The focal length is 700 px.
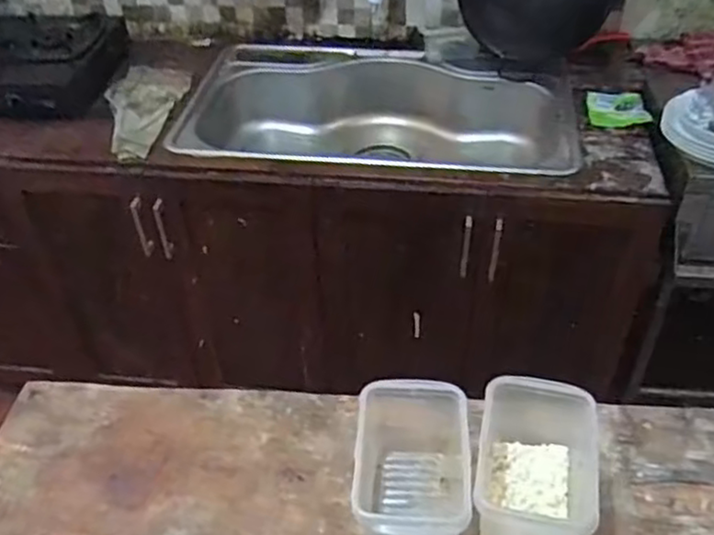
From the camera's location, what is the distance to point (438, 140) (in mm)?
1772

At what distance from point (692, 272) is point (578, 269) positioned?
0.670ft

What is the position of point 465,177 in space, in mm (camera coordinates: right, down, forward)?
(212, -175, 1361)

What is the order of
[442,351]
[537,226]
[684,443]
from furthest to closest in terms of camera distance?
[442,351]
[537,226]
[684,443]

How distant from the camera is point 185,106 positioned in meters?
1.53

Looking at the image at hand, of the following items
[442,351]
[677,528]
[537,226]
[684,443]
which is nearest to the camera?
[677,528]

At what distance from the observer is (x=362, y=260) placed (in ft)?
4.84

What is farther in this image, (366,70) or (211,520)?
(366,70)

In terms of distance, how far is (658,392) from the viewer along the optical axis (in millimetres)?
1616

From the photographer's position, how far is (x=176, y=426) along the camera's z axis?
2.581 ft

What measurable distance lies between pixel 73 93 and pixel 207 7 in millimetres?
411

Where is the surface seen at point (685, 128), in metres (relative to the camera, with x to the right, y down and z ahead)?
(0.608, -0.257, 1.288)

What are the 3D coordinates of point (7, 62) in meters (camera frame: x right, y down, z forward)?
(-0.776, -0.454, 1.547)

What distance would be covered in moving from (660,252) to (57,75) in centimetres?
133.8

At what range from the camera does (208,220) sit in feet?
4.83

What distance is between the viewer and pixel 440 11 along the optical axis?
1636 mm

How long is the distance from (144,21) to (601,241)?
4.079 feet

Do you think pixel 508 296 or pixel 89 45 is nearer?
pixel 508 296

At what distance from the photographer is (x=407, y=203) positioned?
135.8cm

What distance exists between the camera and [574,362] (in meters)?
1.48

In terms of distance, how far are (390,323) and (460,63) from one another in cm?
65.4

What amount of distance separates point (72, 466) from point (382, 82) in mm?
1244
